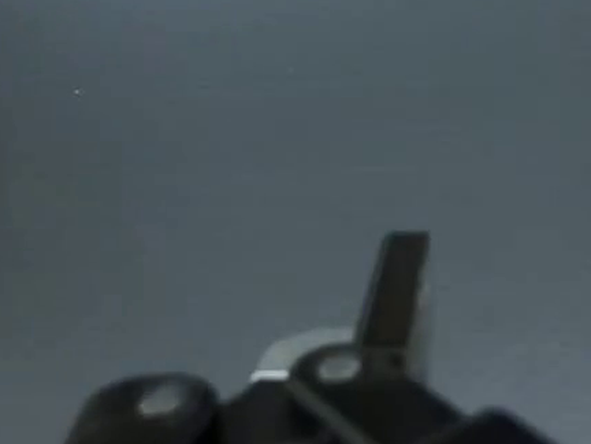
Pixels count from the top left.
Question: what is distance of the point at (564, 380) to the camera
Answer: 26.0 inches.

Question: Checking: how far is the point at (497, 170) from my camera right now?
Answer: 23.8 inches.

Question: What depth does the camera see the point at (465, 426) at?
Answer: 3.8 inches.

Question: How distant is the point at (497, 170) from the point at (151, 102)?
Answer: 8.7 inches.

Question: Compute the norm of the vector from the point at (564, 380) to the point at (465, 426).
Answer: 23.3 inches.

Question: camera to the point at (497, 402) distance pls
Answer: 26.9 inches.

